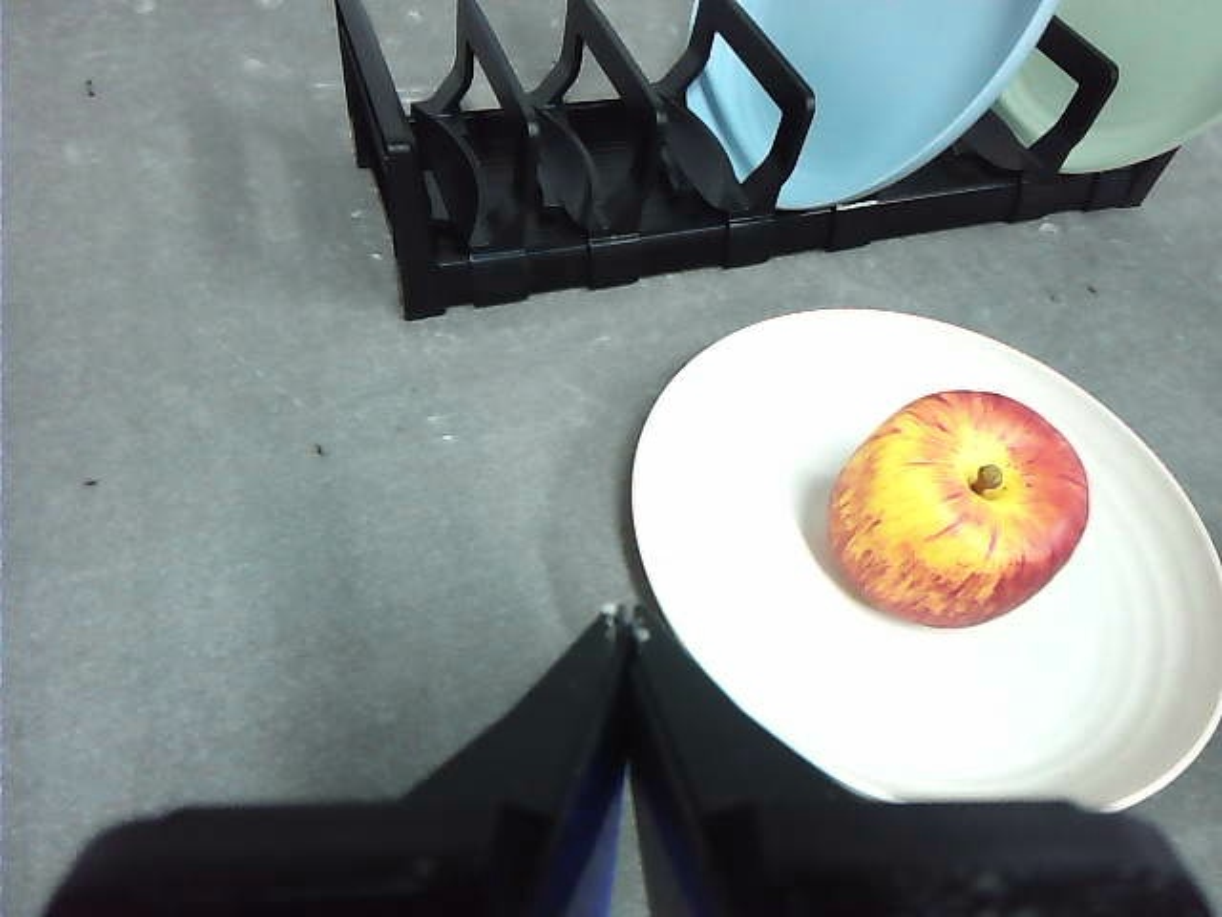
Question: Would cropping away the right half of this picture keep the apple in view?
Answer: No.

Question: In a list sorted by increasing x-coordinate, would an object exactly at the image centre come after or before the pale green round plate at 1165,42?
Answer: Before.

